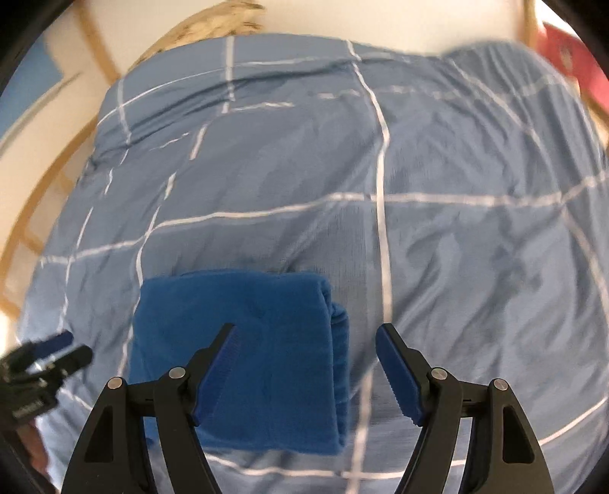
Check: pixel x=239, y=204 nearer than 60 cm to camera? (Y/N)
Y
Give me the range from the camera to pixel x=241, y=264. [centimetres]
24.2
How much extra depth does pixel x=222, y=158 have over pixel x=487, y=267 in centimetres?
12.5
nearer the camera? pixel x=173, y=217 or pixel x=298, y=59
pixel x=173, y=217
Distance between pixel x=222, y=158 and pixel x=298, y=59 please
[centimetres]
39.8
